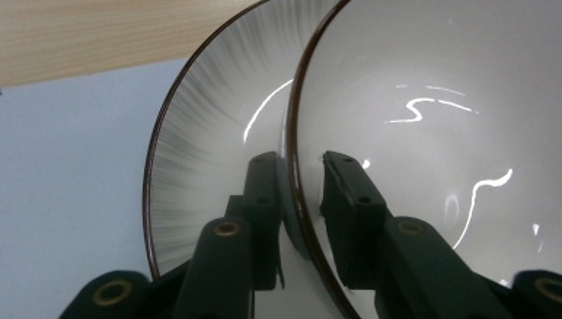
pixel (x=484, y=140) → pixel (x=72, y=64) length (m) = 0.204
measured depth of pixel (x=187, y=70) (m) = 0.111
deeper object, pixel (x=366, y=230) vs pixel (x=421, y=171) = pixel (x=421, y=171)
pixel (x=366, y=230) → pixel (x=187, y=70) length (m) = 0.081
depth to pixel (x=3, y=166) (m) = 0.117
pixel (x=484, y=140) depth (from camera) (m) = 0.138
